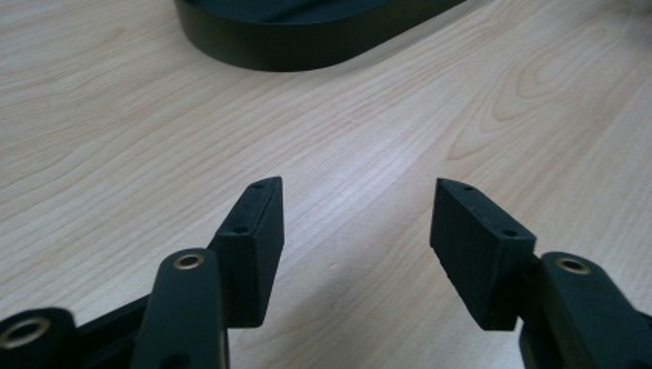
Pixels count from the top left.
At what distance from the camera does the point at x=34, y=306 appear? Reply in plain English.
The point at x=34, y=306 sits 12.0 centimetres from the camera.
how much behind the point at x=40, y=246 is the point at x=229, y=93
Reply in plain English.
Along the optical axis, the point at x=229, y=93 is offset behind the point at x=40, y=246 by 6.0 centimetres.
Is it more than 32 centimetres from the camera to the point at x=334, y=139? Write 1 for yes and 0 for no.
0
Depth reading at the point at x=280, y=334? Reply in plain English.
The distance from the camera to the point at x=280, y=334 is 11.8 centimetres.
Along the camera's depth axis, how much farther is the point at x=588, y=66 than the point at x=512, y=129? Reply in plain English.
In this image, the point at x=588, y=66 is behind the point at x=512, y=129 by roughly 3.8 centimetres.
